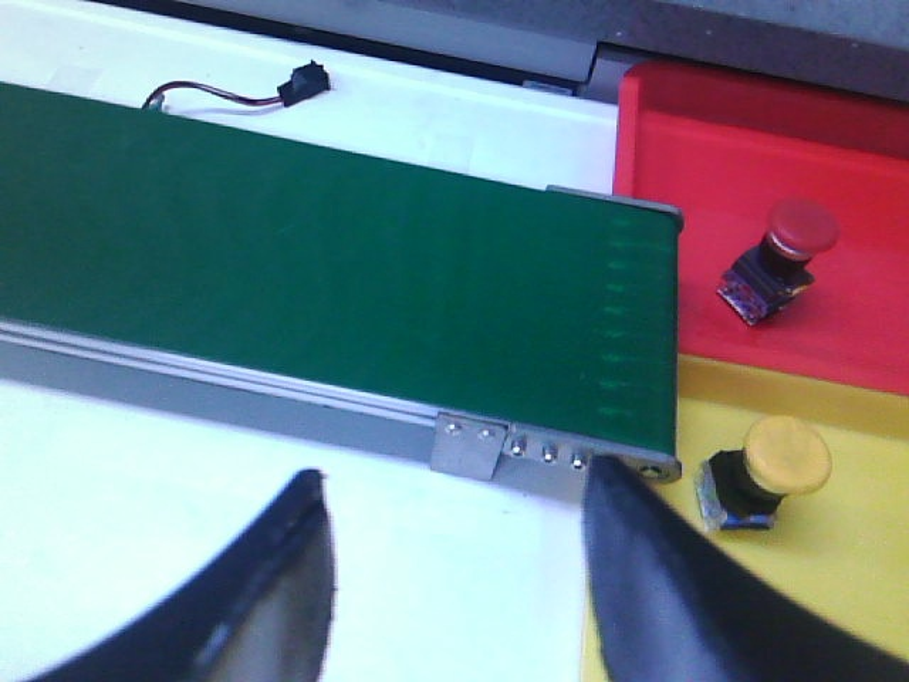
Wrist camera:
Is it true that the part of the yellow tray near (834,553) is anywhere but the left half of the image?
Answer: Yes
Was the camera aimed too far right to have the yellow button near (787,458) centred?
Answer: No
